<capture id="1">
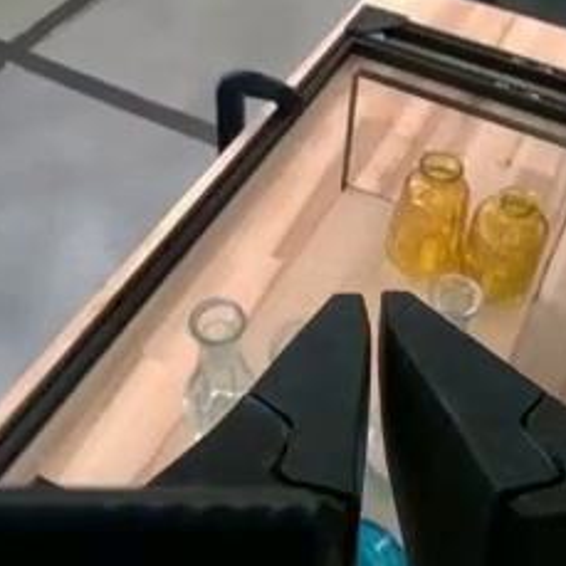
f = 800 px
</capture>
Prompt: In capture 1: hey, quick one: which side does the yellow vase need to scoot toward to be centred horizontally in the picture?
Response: left

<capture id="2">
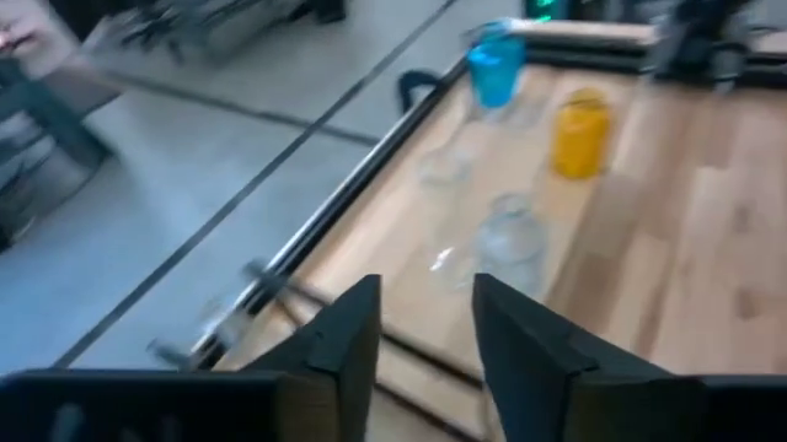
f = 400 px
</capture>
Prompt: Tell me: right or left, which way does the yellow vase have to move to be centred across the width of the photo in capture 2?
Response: left

